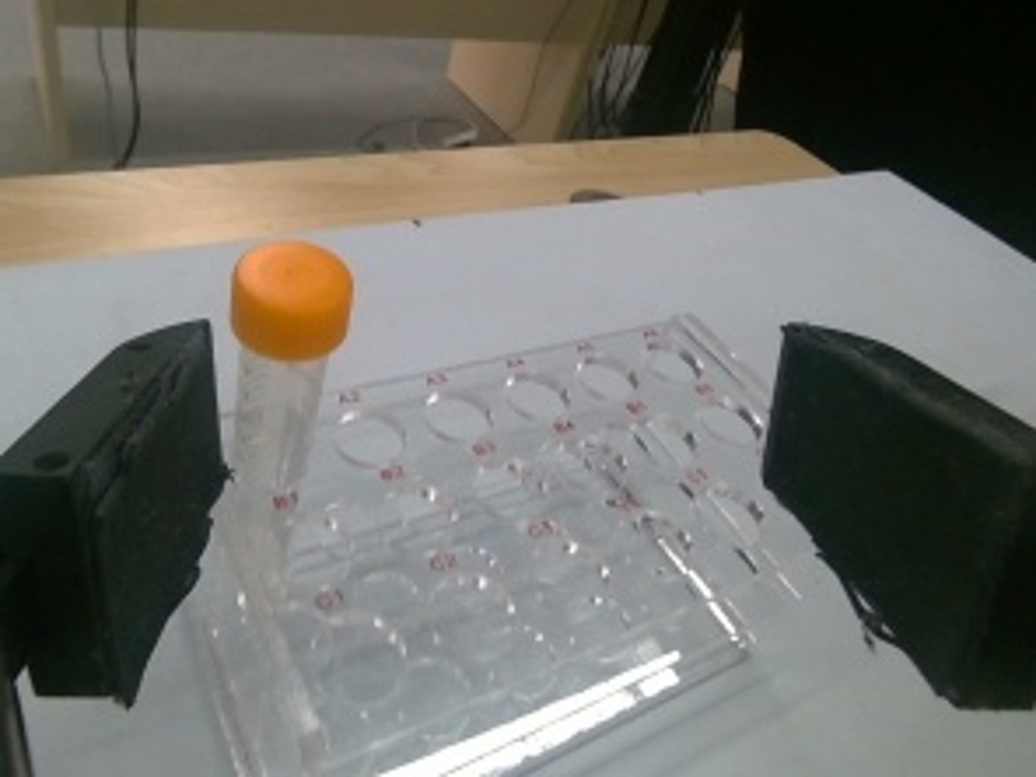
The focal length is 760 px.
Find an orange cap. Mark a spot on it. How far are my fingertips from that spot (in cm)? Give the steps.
Where the fingertips would meet: pixel (479, 407), depth: about 11.4 cm
Orange cap: pixel (288, 278), depth: about 12.9 cm
Ahead = object depth - fingertip depth = 12.9 - 11.4 = 1.5 cm
Right of the fingertips: about -3.1 cm
Down from the fingertips: about -2.1 cm
Straight-line distance = sqrt(ahead^2 + right^2 + down^2) = sqrt(1.5^2 + (-3.1)^2 + (-2.1)^2) = 4.0 cm
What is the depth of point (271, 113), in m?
1.957
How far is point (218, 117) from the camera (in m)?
1.893
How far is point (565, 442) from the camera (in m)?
0.186
